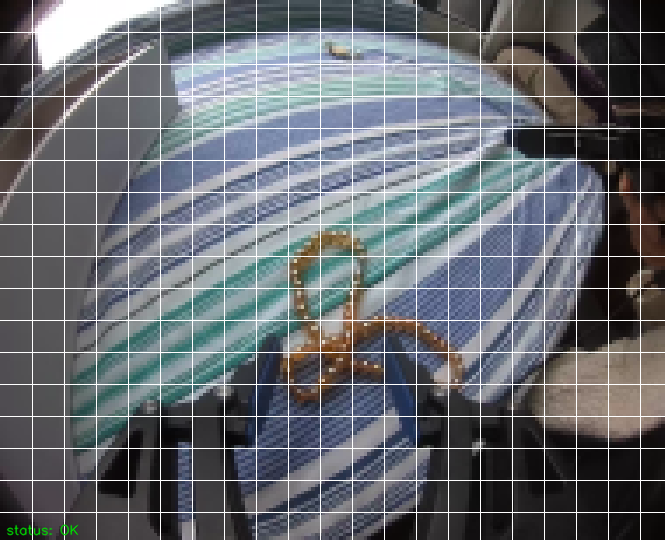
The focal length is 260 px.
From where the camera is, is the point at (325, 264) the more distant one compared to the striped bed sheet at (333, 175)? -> no
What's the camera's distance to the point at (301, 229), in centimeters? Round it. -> 17
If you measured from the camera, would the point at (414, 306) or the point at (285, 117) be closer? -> point at (414, 306)
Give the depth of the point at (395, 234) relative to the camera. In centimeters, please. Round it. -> 18
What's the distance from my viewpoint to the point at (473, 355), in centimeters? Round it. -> 15
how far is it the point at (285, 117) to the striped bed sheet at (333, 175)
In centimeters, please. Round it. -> 10
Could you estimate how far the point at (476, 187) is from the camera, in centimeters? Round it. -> 22
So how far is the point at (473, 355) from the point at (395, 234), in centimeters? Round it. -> 10
